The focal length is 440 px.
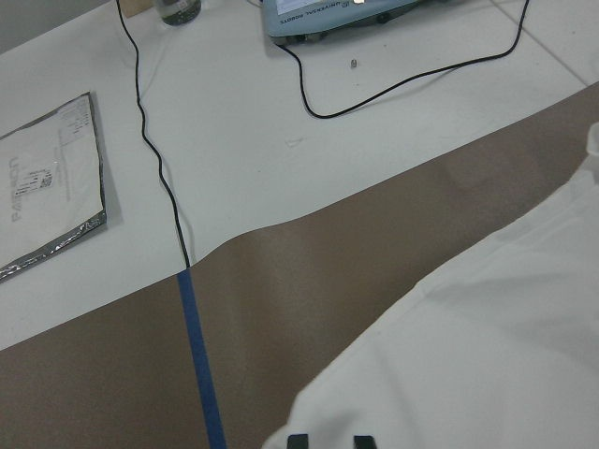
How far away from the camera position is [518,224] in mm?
265

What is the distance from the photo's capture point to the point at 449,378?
0.23m

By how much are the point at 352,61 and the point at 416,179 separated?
0.967 ft

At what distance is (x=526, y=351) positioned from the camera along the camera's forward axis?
231 millimetres

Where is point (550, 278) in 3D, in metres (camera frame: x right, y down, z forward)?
(0.140, 0.029, 0.242)

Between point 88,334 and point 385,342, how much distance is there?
0.21 meters

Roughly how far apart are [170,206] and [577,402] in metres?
0.42

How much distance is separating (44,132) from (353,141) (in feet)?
1.51

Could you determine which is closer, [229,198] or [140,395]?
[140,395]

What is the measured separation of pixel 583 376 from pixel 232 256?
0.22 m

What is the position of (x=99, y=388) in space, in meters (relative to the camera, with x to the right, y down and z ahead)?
(-0.133, 0.108, 0.289)

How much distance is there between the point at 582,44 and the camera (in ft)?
1.52

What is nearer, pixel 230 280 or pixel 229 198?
pixel 230 280

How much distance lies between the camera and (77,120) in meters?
0.63

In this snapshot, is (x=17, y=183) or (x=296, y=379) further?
(x=17, y=183)

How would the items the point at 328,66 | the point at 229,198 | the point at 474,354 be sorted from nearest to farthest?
1. the point at 474,354
2. the point at 229,198
3. the point at 328,66

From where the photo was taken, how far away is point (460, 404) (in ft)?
0.73

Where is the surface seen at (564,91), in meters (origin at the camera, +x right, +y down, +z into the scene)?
(0.268, -0.138, 0.439)

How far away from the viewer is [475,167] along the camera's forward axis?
0.980 ft

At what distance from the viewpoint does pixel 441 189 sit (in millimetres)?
297

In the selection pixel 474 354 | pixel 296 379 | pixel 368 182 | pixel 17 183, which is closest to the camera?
pixel 474 354

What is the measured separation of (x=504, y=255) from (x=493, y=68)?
0.31 m

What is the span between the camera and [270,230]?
0.31 meters
